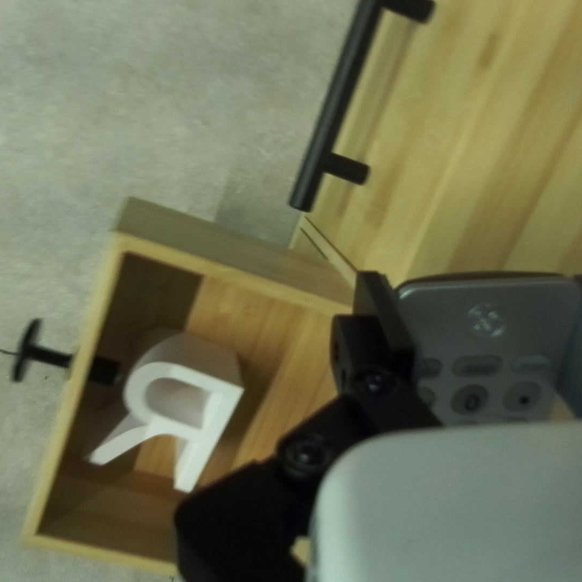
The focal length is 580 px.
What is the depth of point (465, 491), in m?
0.073
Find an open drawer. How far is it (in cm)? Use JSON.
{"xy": [209, 243], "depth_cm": 24.7}
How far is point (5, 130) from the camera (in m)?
0.342
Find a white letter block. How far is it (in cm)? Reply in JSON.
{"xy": [214, 420], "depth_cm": 27.4}
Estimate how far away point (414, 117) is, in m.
0.255
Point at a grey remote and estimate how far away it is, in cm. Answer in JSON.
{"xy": [472, 371], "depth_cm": 15.5}
